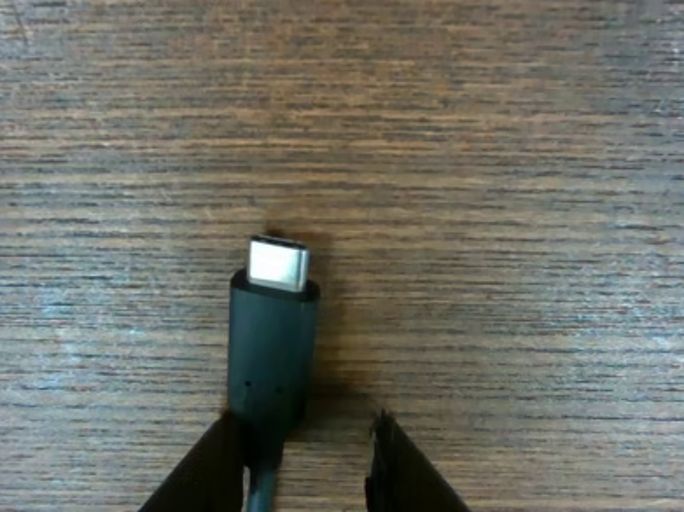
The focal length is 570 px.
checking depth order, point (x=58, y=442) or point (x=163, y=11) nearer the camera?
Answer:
point (x=163, y=11)
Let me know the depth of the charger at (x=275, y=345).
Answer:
8.1 cm
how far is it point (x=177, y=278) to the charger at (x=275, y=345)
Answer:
1.7 cm
